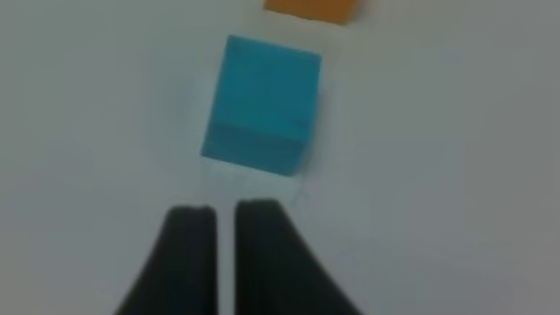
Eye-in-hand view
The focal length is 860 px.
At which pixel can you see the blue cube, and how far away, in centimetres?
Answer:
(261, 98), 35 cm
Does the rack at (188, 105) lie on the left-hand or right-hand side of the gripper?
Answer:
This image doesn't seem to have a rack in it.
